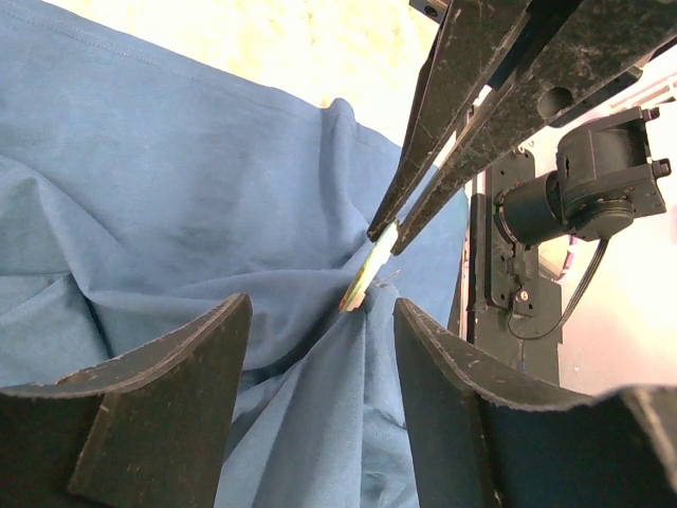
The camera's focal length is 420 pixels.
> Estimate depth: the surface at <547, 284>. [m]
From the viewpoint of this photo, the surface at <547, 284> is 0.45 m away.
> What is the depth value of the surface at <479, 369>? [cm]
Looking through the camera, the surface at <479, 369> is about 8 cm away.
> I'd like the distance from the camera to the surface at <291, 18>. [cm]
The range from the camera to the surface at <291, 18> is 38 cm.
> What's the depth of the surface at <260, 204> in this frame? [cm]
The depth of the surface at <260, 204> is 31 cm.
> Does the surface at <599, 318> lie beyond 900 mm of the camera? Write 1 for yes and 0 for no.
0
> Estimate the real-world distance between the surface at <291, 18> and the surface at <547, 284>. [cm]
The vector from the surface at <291, 18> to the surface at <547, 284> has a length of 37 cm.
